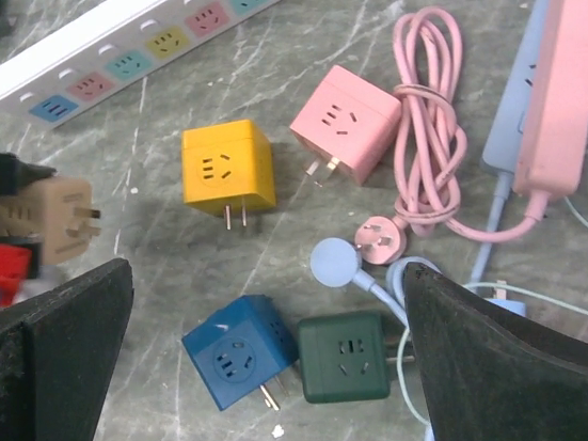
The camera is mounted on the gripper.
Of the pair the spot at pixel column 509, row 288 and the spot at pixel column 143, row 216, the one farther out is the spot at pixel column 143, row 216.
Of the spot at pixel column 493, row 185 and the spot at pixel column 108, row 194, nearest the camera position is the spot at pixel column 493, row 185.
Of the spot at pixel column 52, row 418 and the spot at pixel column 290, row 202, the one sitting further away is the spot at pixel column 290, row 202.
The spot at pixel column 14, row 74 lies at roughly 38.0 cm from the camera.
